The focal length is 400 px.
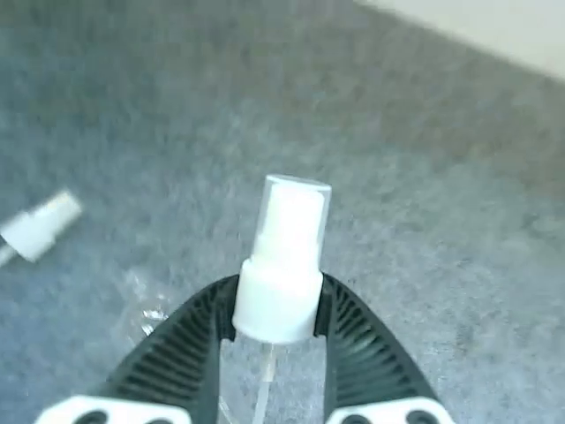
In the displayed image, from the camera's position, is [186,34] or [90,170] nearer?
[90,170]

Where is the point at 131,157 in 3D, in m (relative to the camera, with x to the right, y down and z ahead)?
(-0.103, -0.035, 0.254)

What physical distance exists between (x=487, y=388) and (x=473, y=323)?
1.73 inches

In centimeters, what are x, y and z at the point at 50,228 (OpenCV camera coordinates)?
(-13.6, 0.9, 22.5)

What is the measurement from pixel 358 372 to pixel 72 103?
247mm

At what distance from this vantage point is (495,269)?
0.951ft

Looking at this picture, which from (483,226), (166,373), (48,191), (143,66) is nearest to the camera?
(166,373)

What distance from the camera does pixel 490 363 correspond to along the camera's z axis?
0.28m

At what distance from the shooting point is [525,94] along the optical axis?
1.036 feet

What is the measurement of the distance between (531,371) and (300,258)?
25.9 cm

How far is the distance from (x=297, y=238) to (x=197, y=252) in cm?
15.5

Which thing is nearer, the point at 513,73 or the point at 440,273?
the point at 440,273

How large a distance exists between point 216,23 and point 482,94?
8.08 inches

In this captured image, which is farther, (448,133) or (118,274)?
(448,133)

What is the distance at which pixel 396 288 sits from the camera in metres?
0.27

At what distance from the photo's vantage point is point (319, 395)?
0.25 metres

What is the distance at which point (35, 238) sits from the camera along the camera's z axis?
0.725 ft

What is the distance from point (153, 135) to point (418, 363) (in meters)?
0.23

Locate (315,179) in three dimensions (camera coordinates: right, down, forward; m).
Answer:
(0.016, -0.023, 0.275)

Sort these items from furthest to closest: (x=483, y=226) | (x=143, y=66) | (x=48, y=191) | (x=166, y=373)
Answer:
(x=483, y=226), (x=143, y=66), (x=48, y=191), (x=166, y=373)

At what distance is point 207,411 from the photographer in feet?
0.27

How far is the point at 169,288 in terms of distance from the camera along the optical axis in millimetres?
247

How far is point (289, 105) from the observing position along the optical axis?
278 millimetres
